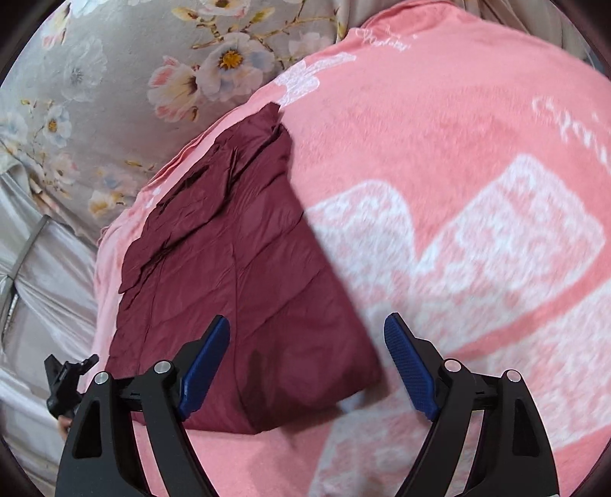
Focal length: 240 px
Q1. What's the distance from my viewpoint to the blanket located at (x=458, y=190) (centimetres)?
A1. 12.3 cm

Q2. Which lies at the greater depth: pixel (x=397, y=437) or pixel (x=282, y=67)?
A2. Pixel (x=282, y=67)

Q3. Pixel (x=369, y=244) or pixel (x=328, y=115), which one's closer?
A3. Pixel (x=369, y=244)

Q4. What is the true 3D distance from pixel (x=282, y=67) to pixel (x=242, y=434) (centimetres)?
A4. 78.3 cm

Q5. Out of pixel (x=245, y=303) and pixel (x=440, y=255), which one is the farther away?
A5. Pixel (x=245, y=303)

